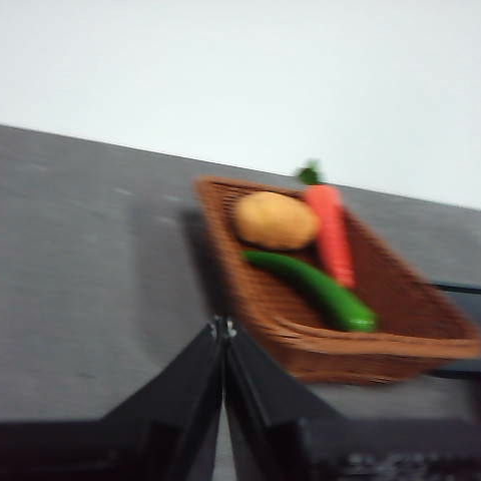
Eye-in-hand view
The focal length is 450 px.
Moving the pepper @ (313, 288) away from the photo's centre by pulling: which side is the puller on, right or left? Right
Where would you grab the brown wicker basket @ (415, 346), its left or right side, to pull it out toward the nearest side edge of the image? Right
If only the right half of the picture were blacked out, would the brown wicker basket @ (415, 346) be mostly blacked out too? Yes
